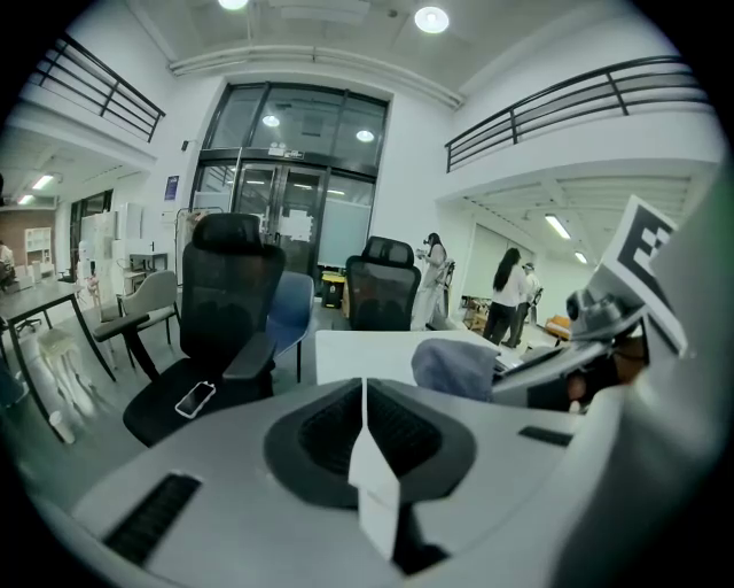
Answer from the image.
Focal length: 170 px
point 343,144 depth (from camera): 268 cm
depth to point 403,144: 266 cm
point 420,153 distance from lens: 277 cm
depth at point 251,204: 256 cm
depth of point 468,237: 346 cm
viewer distance to point 345,234: 316 cm
spatial distance point 403,144 to point 343,144: 114 cm
